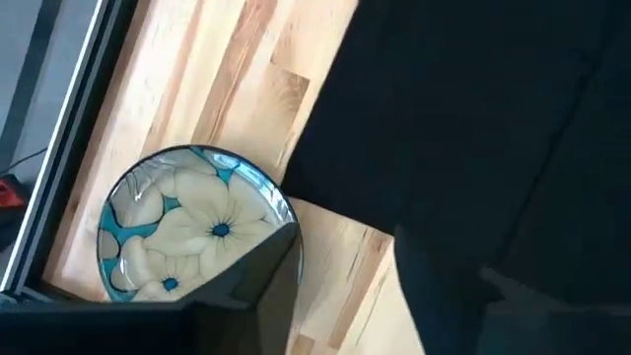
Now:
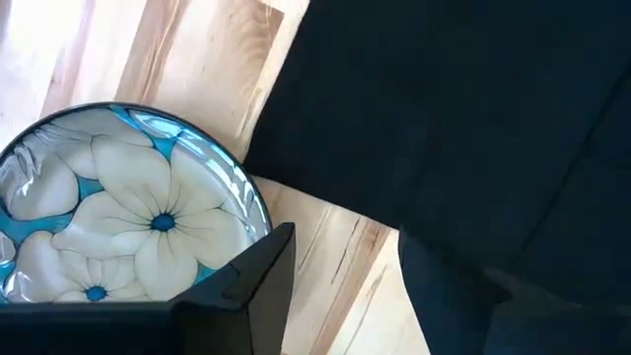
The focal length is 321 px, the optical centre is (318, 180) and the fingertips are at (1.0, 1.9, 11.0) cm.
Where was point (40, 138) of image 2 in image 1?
[143, 169]
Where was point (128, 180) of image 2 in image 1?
[198, 199]
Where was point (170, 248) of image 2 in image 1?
[225, 249]
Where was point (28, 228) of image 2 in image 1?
[128, 233]
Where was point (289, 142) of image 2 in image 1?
[315, 170]
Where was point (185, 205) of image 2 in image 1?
[237, 217]
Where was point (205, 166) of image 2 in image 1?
[253, 188]
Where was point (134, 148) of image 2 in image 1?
[204, 175]
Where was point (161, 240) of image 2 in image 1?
[219, 243]
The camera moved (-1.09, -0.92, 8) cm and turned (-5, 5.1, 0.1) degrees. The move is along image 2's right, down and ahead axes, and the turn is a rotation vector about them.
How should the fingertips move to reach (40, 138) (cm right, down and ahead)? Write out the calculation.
Match in image 1: (143, 169)
Lens distortion: small
With the camera's turn undone = (143, 169) rotated by (5, -5.1, -0.1) degrees = (102, 140)
Parallax in x = 102 − 40 = 62 px
Pixels from centre = 102 − 318 = -216 px
Depth = (focal length × move right − pixels from centre × move ahead) ÷ parallax = (321 × (-1.09) − (-216) × 8) ÷ 62 = (-349.89 − (-1728)) ÷ 62 = 1378.11 ÷ 62 = 22.2 cm
Right of the camera ≈ -19.5 cm
Down from the camera ≈ -3.0 cm
From the fingertips = (right, down, depth) − fingertips = (-19.5, -3.0, 22.2) − (1.0, 1.9, 11.0) = (-20.5, -4.9, 11.2) cm
Would closing now pinch that exact spot? no
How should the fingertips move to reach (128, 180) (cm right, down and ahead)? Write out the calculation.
Match in image 1: (198, 199)
Lens distortion: small
With the camera's turn undone = (198, 199) rotated by (5, -5.1, -0.1) degrees = (164, 171)
Parallax in x = 164 − 128 = 36 px
Pixels from centre = 164 − 318 = -154 px
Depth = (focal length × move right − pixels from centre × move ahead) ÷ parallax = (321 × (-1.09) − (-154) × 8) ÷ 36 = (-349.89 − (-1232)) ÷ 36 = 882.11 ÷ 36 = 24.5 cm
Right of the camera ≈ -14.7 cm
Down from the camera ≈ 0.0 cm
From the fingertips = (right, down, depth) − fingertips = (-14.7, 0.0, 24.5) − (1.0, 1.9, 11.0) = (-15.7, -1.9, 13.5) cm
Would closing now pinch that exact spot? no
